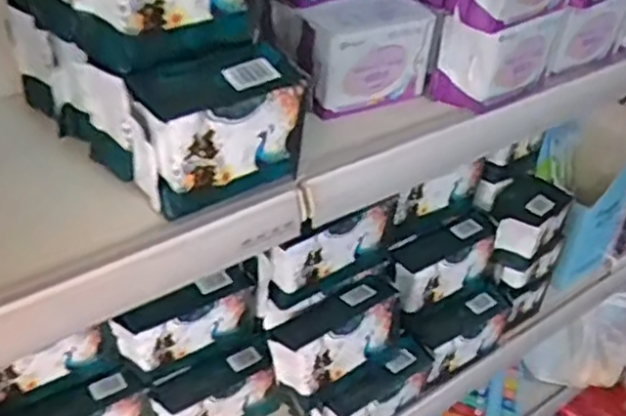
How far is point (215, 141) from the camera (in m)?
0.45
